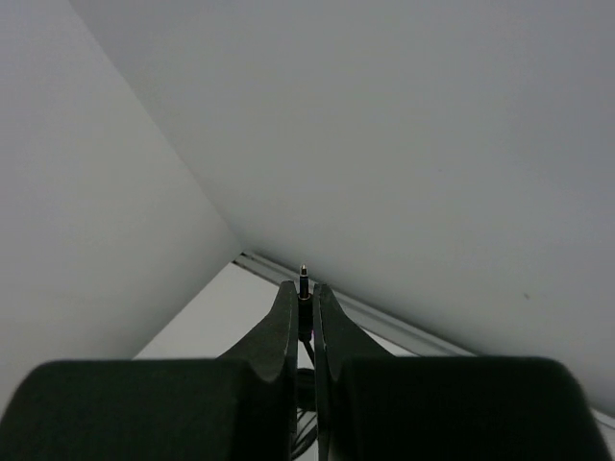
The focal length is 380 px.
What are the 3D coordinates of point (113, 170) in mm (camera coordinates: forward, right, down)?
(818, -437, -141)

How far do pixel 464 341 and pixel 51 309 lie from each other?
2.682ft

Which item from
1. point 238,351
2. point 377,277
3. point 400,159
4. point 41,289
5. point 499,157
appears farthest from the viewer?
point 41,289

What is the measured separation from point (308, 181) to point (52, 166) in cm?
54.2

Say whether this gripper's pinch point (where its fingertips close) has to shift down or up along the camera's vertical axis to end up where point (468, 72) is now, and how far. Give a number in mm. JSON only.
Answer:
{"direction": "up", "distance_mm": 147}

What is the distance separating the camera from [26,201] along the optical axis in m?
0.724

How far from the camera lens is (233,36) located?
45.7cm

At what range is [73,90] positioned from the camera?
73.6 centimetres

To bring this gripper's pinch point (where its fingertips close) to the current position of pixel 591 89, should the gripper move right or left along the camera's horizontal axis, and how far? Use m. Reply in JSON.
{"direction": "right", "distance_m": 0.182}

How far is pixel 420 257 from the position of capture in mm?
503

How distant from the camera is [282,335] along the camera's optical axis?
0.090m

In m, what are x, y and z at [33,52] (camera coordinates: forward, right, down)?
(0.680, -0.512, -0.333)

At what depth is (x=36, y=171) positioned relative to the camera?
2.372 feet

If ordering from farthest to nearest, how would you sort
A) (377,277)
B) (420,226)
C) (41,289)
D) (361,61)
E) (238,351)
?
(41,289) > (377,277) > (420,226) > (361,61) > (238,351)

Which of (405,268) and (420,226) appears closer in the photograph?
(420,226)

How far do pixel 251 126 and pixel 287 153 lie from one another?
74 mm

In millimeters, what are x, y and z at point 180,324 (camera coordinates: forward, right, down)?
(844, -301, 199)

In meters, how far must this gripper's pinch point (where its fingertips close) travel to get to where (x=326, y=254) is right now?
0.552

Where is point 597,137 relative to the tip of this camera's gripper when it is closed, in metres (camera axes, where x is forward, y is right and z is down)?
(0.110, 0.199, -0.089)

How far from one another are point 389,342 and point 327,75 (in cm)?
41.6

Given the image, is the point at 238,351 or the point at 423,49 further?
the point at 423,49

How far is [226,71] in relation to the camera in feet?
1.698

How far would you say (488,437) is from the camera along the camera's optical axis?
1.16 inches

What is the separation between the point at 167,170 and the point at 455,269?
2.319ft

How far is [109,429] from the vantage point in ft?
0.099

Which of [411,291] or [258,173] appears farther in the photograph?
[258,173]
